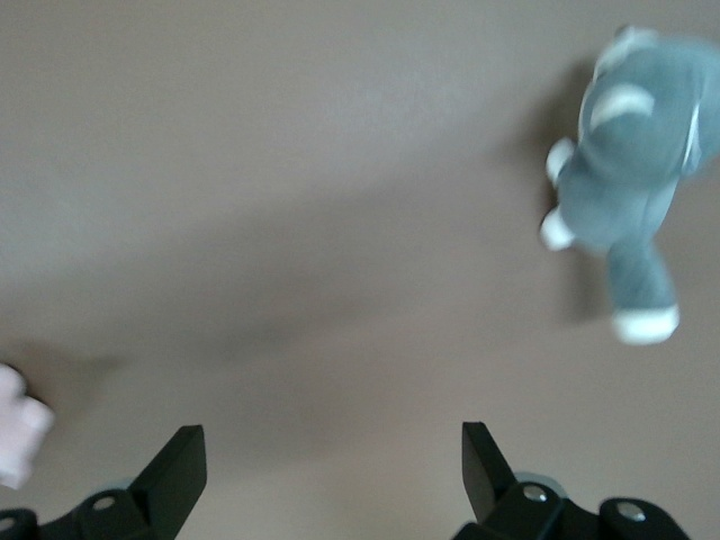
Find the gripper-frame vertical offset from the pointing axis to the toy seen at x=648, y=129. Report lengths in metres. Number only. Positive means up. 0.146
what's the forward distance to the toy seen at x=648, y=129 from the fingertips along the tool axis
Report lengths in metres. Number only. 0.170
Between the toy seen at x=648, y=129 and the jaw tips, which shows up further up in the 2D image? the toy seen at x=648, y=129
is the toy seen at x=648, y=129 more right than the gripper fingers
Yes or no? yes
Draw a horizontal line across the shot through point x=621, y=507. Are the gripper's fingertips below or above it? above
